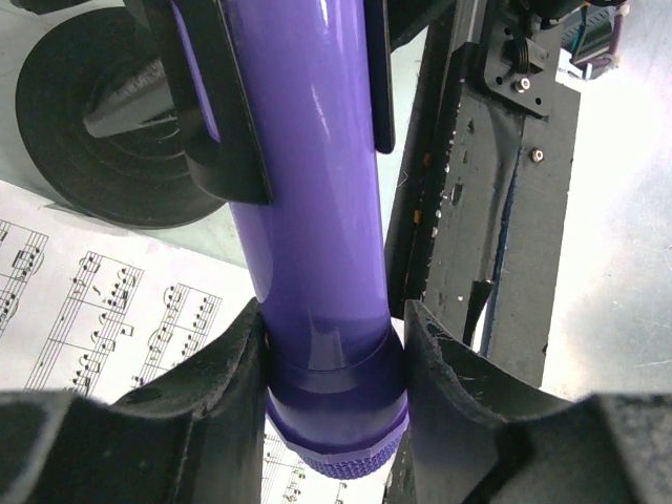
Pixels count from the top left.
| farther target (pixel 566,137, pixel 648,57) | pixel 648,57 |
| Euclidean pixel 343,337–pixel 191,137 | 6 cm |
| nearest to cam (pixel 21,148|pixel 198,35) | pixel 198,35 |
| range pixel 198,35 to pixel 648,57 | 48 cm |
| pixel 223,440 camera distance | 7 cm |
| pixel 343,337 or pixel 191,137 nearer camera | pixel 191,137 |
